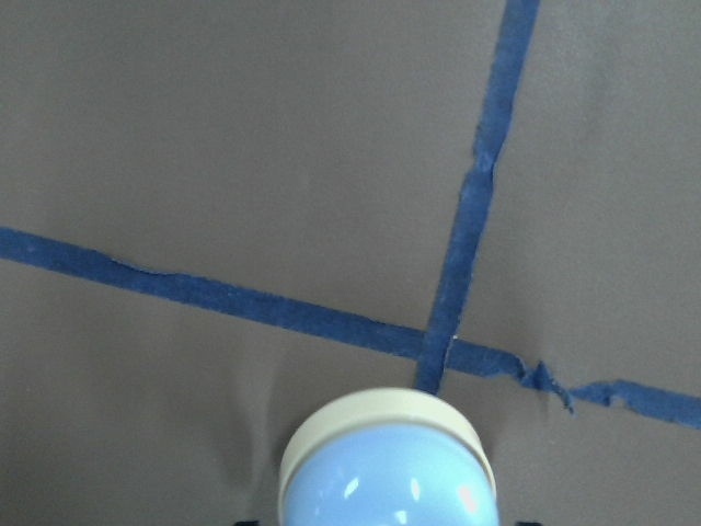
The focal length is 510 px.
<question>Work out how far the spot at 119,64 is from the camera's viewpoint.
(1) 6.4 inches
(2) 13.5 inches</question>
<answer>(1) 6.4 inches</answer>
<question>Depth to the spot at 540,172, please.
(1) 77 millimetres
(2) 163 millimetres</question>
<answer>(2) 163 millimetres</answer>
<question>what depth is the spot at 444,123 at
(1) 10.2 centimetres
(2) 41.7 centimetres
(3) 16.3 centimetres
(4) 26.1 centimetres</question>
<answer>(3) 16.3 centimetres</answer>
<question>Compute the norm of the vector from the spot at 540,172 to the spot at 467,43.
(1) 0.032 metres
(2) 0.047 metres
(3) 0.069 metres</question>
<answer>(2) 0.047 metres</answer>
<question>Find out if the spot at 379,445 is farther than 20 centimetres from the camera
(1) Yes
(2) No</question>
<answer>(2) No</answer>
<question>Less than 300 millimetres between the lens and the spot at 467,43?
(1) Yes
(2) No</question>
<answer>(1) Yes</answer>
